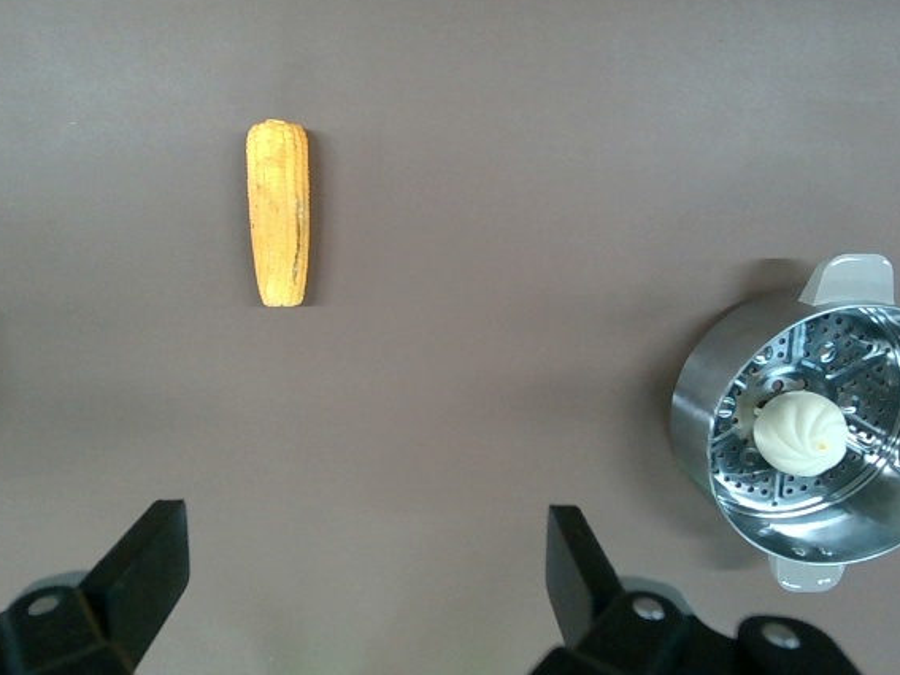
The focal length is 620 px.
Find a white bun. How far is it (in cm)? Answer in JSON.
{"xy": [802, 428], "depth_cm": 53.6}
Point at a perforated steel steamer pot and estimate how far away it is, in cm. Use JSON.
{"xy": [696, 407], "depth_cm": 52.8}
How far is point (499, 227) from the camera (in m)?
0.545
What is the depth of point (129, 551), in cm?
12.4
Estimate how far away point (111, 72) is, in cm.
51.4
